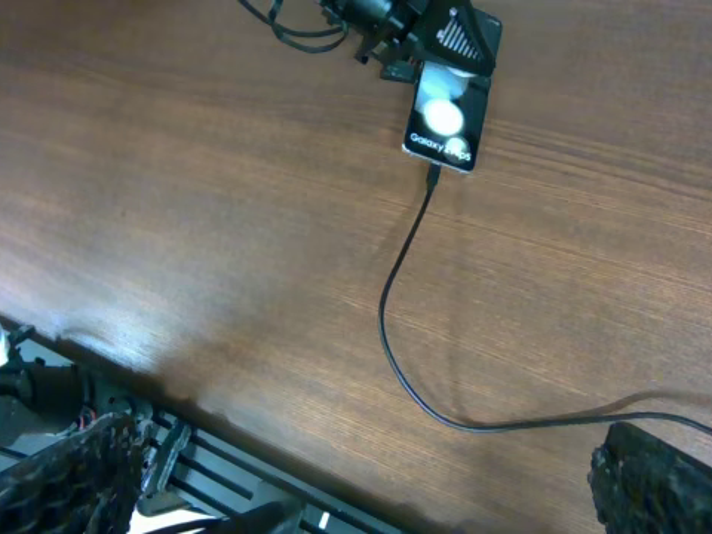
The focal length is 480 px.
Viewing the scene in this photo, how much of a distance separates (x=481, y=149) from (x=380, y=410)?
0.255 meters

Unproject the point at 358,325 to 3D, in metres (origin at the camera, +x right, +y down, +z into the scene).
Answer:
(0.003, 0.053, 0.440)

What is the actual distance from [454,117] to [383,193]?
3.82 inches

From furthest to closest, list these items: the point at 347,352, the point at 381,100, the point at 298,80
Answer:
the point at 298,80 > the point at 381,100 > the point at 347,352

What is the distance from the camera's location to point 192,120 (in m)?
0.570

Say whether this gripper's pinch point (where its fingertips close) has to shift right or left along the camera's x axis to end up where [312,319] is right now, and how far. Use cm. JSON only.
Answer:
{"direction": "left", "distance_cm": 4.4}

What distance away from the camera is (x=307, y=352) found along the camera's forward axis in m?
0.449

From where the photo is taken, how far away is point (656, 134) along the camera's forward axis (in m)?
0.399

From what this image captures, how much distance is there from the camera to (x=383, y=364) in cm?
42.3

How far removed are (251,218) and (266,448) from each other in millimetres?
227

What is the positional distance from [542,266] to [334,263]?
0.618 feet

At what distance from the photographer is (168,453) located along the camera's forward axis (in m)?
0.432

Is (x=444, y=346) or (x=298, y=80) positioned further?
(x=298, y=80)

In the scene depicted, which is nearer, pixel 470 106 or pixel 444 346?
pixel 444 346

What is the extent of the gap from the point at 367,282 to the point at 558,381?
18.4cm

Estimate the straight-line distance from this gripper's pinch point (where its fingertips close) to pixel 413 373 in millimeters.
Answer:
327

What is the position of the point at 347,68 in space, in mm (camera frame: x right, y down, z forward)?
(-8, -214, 518)

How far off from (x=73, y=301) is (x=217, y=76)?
0.308 metres

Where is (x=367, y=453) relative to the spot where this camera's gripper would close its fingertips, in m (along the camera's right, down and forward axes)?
(0.006, 0.124, 0.314)

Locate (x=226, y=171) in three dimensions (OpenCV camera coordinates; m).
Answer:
(-0.142, -0.105, 0.533)

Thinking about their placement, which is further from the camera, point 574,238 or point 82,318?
point 82,318

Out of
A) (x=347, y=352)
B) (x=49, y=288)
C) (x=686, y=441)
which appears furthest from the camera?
(x=49, y=288)

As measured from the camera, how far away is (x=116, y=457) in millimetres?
88

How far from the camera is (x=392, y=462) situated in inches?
15.77

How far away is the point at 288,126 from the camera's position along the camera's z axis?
52.3 cm

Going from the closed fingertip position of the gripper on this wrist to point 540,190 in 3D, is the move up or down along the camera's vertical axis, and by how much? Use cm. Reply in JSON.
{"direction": "up", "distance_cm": 10.2}

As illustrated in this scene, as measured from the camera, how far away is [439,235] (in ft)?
1.435
